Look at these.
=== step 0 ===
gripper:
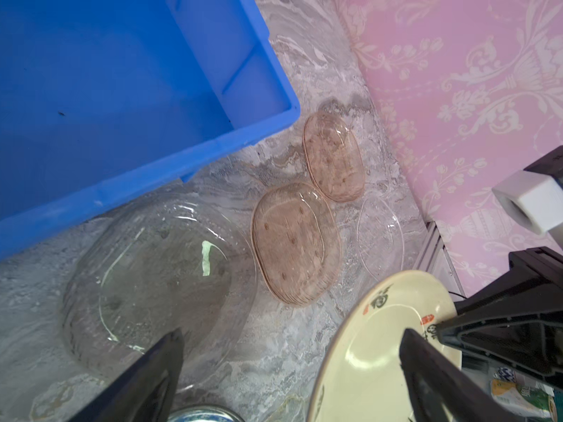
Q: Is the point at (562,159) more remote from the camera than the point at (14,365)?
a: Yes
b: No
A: b
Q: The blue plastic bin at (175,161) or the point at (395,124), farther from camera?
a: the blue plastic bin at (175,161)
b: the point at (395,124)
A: b
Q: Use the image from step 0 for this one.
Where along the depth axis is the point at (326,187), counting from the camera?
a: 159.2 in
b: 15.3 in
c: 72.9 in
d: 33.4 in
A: b
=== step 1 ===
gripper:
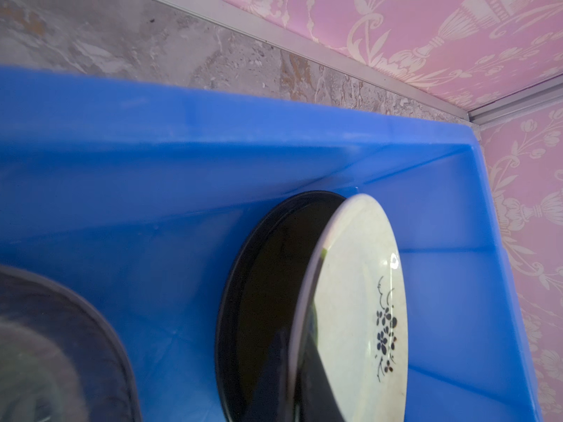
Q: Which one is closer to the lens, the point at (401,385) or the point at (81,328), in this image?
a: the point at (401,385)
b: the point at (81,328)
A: b
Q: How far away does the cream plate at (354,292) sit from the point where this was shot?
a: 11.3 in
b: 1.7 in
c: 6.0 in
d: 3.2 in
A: c
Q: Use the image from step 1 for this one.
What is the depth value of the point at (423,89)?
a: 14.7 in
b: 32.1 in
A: a
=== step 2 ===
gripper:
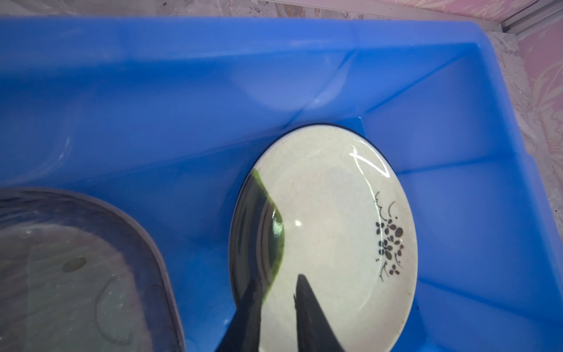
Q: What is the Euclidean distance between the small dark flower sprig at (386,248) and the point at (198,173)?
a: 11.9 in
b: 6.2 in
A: b
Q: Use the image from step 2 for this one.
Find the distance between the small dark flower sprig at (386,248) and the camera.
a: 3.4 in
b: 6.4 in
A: b
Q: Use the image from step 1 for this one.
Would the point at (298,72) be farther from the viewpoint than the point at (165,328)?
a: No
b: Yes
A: b
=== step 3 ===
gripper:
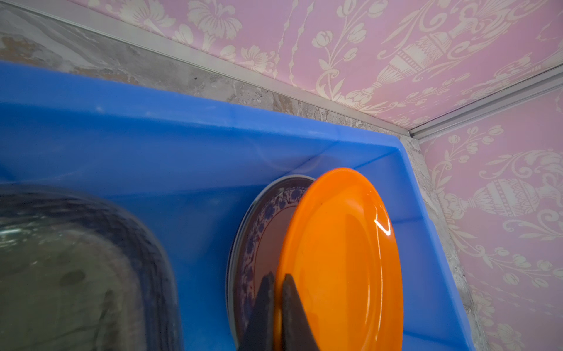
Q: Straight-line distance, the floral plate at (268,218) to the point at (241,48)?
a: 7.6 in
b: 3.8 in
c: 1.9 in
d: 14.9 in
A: a
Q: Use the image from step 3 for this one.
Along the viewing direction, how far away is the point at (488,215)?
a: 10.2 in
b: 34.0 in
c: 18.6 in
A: c
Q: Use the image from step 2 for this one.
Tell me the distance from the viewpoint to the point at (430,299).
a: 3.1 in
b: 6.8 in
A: b
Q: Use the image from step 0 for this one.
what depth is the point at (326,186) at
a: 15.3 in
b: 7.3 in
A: a
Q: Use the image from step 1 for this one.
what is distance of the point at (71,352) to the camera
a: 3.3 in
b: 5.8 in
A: a
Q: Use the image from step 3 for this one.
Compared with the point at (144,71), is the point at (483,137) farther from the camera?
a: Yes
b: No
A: a
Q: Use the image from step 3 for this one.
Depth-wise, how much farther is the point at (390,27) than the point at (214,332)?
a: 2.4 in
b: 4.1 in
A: b
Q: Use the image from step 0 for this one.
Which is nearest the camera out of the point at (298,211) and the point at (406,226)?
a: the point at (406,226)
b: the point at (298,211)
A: b
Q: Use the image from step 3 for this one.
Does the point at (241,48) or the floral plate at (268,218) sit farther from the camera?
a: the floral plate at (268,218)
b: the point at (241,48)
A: b
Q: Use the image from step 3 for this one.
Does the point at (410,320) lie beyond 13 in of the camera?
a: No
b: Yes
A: a
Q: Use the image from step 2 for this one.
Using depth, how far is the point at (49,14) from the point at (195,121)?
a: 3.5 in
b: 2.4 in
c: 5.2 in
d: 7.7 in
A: c
